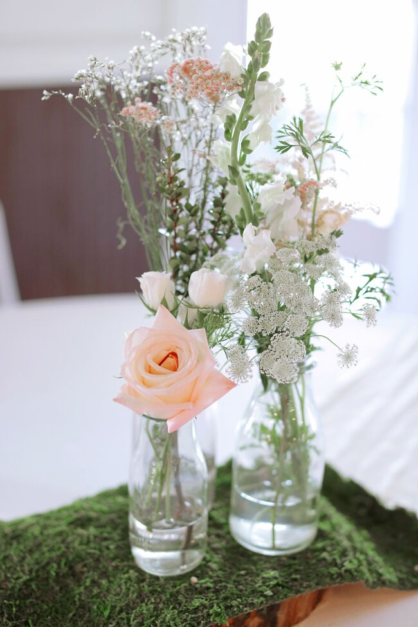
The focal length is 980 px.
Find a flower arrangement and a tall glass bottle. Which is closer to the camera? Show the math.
Flower arrangement: pixel (225, 280), depth ≈ 72.7 cm
Tall glass bottle: pixel (277, 469), depth ≈ 84.4 cm
Compare the depths: 72.7 < 84.4
Closer to the camera: flower arrangement
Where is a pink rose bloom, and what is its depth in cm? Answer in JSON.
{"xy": [170, 372], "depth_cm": 70.7}
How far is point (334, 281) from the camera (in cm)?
75.3
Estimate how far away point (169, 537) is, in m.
0.809
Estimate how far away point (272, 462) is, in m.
0.849
